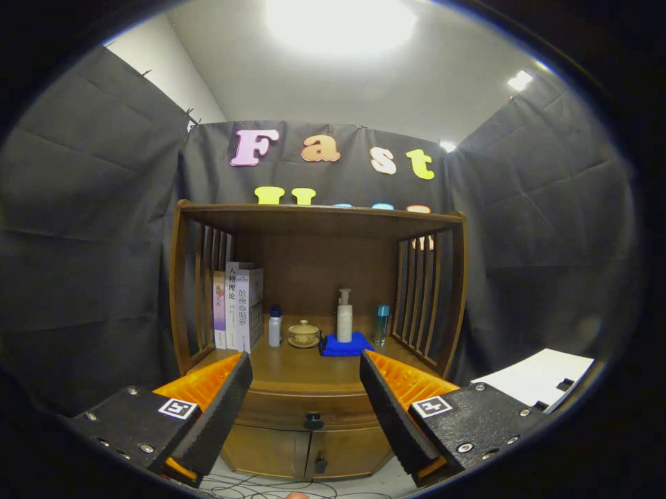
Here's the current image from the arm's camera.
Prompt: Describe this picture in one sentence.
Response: A gripper with two black and orange fingers faces a wooden cabinet holding books, bottles, a lidded bowl and a blue cloth, with black curtains and colorful letters behind it.

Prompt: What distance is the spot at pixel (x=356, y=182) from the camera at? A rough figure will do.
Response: 123 centimeters.

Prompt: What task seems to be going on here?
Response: The open gripper seems to be approaching the wooden cabinet, perhaps to handle something on or in it.

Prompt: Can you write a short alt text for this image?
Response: Fisheye view of an open gripper in front of a wooden cabinet with books and bottles on its shelf.

